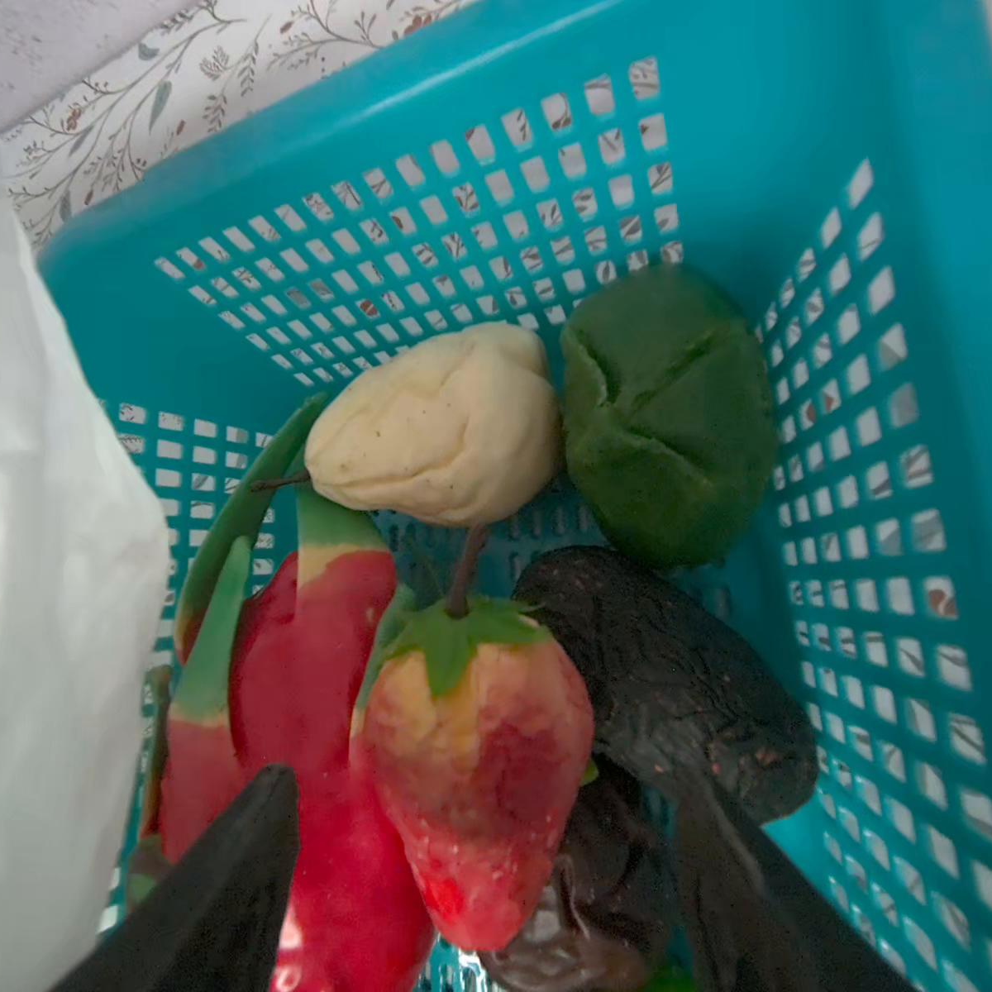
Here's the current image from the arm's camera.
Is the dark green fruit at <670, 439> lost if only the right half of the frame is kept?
No
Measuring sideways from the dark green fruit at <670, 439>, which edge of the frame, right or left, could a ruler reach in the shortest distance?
Right
